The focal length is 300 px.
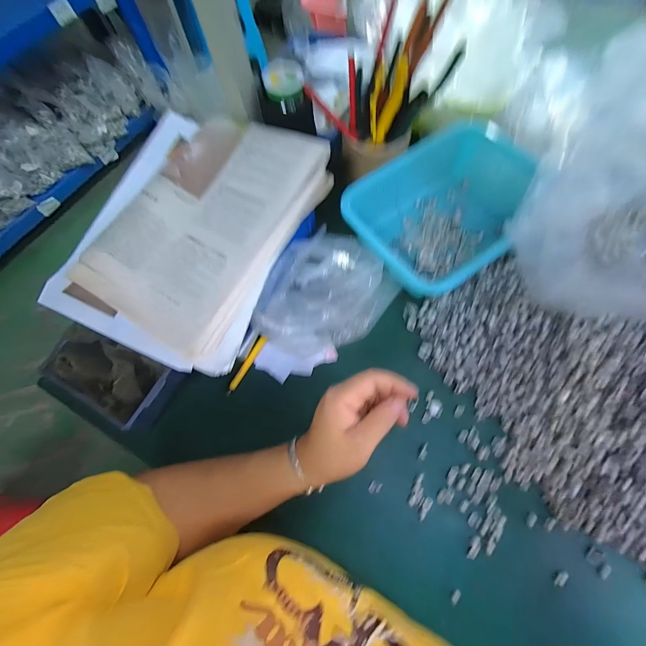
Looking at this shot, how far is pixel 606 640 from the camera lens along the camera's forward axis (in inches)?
11.45

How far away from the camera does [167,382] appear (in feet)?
1.174

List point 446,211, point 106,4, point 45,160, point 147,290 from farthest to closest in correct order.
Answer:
point 45,160
point 106,4
point 446,211
point 147,290

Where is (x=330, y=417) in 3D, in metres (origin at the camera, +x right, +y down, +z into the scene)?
(0.006, 0.080, 0.251)

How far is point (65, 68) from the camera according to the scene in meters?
1.201

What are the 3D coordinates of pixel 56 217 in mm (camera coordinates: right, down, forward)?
(-1500, -594, 1678)

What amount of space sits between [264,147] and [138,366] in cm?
30.6

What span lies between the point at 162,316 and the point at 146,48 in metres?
1.629

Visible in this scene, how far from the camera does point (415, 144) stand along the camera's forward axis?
0.448m

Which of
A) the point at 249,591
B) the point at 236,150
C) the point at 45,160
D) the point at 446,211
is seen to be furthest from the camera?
the point at 45,160

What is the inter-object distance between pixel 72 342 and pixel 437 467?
47.0cm

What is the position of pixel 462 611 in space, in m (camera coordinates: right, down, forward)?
(0.140, 0.289, 0.298)

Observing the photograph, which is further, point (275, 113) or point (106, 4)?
point (106, 4)

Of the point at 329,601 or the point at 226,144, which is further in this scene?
the point at 226,144

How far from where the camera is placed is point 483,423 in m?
0.356

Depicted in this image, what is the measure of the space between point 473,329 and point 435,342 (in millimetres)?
49

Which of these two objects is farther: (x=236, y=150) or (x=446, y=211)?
(x=446, y=211)

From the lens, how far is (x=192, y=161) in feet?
1.228

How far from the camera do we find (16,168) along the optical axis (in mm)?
1181

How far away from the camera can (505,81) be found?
0.442 m

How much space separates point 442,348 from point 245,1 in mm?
1858

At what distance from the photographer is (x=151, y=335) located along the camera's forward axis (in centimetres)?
32.1

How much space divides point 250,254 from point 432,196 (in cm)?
32.1
